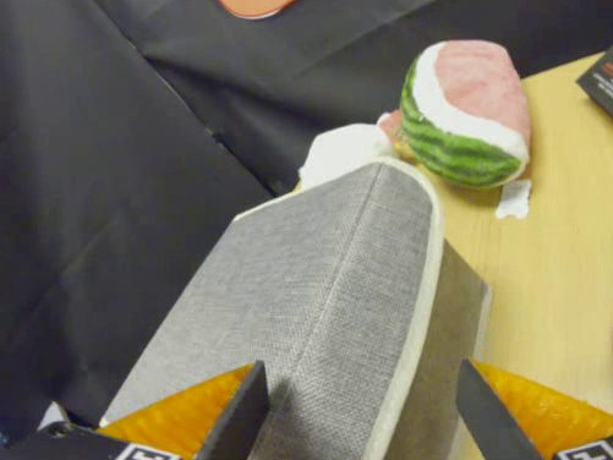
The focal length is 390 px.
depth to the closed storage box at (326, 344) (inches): 6.5
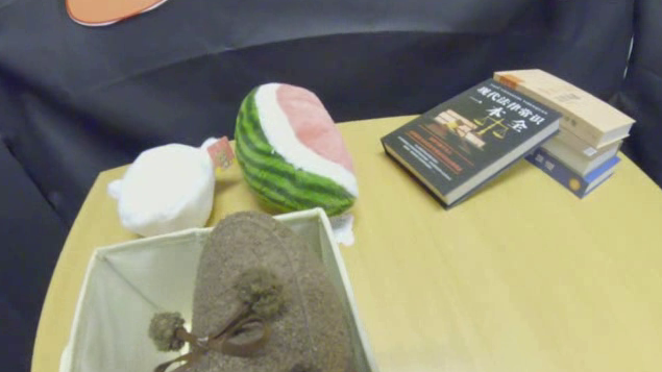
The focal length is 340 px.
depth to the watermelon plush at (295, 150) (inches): 15.7
